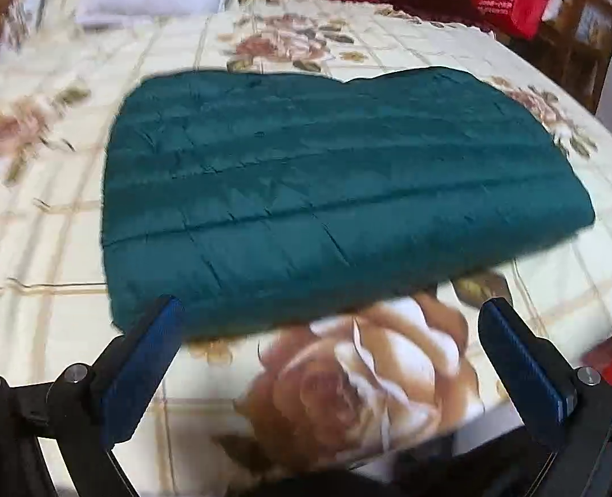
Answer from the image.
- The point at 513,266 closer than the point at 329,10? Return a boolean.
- true
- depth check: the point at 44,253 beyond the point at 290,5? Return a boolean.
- false
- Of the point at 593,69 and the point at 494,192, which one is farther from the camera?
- the point at 593,69
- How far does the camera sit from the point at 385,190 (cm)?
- Roughly 24.1 cm.
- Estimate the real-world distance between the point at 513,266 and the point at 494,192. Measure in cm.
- That's roughly 10.2 cm.
